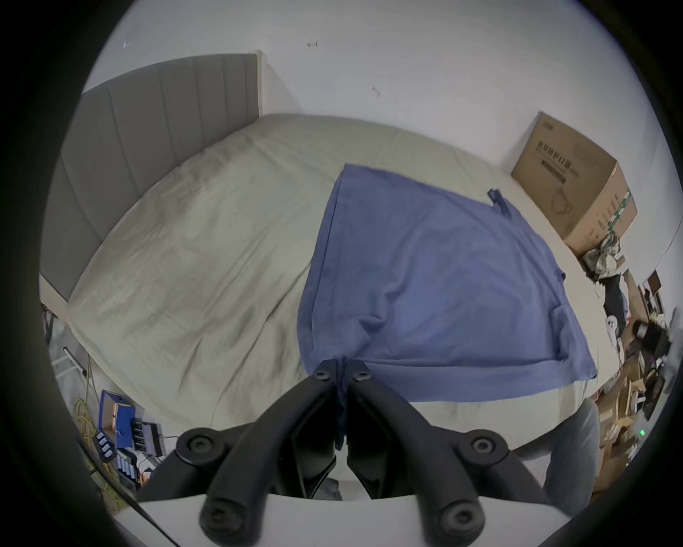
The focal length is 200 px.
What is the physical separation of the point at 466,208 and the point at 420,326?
13.54 inches

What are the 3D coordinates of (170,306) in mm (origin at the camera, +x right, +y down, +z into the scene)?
(-218, 41, 194)

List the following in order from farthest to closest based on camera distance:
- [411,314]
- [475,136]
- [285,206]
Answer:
1. [475,136]
2. [285,206]
3. [411,314]

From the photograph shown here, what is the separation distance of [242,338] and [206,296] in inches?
2.96

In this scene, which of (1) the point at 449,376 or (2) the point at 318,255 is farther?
(2) the point at 318,255

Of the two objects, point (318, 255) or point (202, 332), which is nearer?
point (202, 332)

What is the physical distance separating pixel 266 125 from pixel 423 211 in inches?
29.12

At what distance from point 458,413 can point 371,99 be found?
1164mm

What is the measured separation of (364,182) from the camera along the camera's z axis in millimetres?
389

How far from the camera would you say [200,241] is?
0.848 feet

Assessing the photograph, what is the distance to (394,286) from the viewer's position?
24.4cm

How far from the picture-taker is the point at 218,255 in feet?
0.819

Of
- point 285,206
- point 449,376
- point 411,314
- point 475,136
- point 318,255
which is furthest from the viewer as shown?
point 475,136

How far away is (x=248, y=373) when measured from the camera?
0.171 meters

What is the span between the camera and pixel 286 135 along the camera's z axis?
55.2 cm

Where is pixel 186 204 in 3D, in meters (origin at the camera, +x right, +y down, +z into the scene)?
(-0.307, -0.138, 0.308)

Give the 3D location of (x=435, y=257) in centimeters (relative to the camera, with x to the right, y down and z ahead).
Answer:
(14.3, -2.5, 28.6)

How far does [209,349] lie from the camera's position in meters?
0.177

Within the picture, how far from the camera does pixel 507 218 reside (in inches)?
16.57

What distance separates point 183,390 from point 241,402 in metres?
0.070

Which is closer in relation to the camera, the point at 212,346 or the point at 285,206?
the point at 212,346

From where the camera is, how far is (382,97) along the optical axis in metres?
0.725

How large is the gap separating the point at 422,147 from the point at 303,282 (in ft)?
2.496
